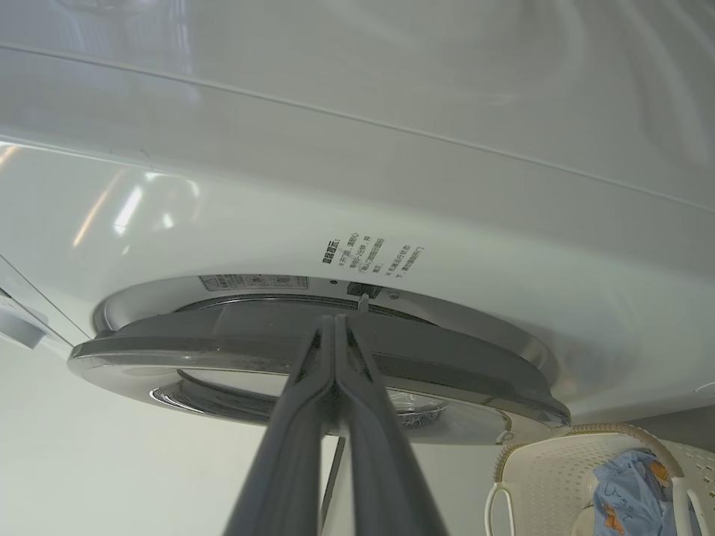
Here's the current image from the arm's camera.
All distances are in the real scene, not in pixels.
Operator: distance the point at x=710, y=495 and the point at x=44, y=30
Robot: 0.564 metres
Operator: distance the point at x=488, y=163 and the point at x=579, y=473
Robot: 0.549 metres
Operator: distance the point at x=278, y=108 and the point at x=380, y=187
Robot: 0.061 metres
